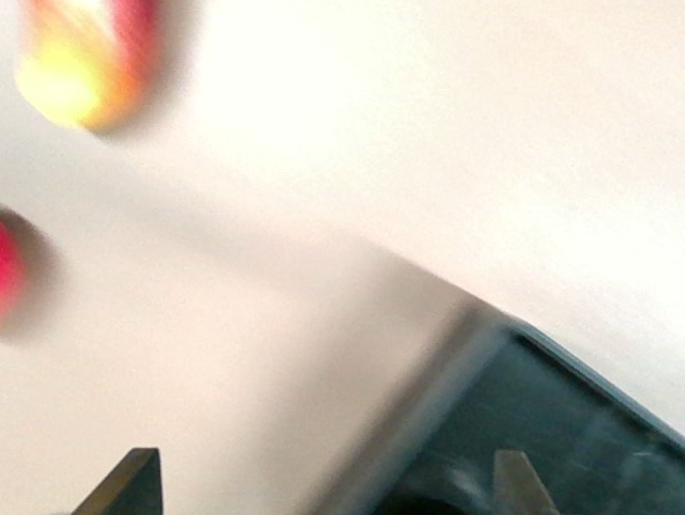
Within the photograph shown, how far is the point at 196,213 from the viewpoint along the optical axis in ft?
1.119

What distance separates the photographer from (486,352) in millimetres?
336

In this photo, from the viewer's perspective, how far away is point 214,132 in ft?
1.095

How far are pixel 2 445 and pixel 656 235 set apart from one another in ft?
1.409

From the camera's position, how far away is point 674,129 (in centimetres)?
31.3

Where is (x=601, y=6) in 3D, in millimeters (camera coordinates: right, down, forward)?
(143, -139, 308)

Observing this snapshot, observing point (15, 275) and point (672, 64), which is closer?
point (672, 64)

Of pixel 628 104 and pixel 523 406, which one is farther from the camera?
pixel 523 406

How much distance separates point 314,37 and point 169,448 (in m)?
0.267

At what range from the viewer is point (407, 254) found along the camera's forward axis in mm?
333

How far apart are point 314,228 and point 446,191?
0.264 ft

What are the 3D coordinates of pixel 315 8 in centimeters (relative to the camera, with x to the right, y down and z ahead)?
(-1.5, -14.0, 32.0)

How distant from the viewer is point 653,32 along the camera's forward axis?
30.7 cm

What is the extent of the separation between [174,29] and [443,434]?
0.287 m

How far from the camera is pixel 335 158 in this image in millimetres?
330

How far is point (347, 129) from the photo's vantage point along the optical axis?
328mm

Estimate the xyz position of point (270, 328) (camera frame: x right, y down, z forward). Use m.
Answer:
(-0.044, 0.044, 0.346)

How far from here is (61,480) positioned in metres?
0.371

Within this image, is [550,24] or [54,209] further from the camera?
[54,209]

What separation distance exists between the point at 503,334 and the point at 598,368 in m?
0.061

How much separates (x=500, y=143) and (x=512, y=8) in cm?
7.4
